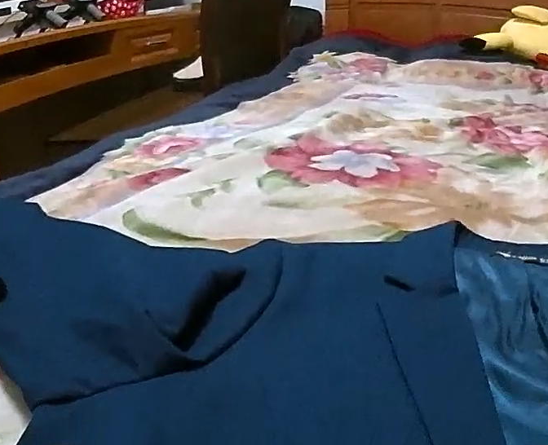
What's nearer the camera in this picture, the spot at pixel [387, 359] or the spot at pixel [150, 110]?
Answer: the spot at pixel [387, 359]
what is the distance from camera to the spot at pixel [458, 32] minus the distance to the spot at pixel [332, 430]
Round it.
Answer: 4ft
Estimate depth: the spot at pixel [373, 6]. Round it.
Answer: 5ft
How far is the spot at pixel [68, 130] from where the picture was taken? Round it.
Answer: 5ft
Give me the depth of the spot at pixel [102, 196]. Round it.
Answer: 2ft
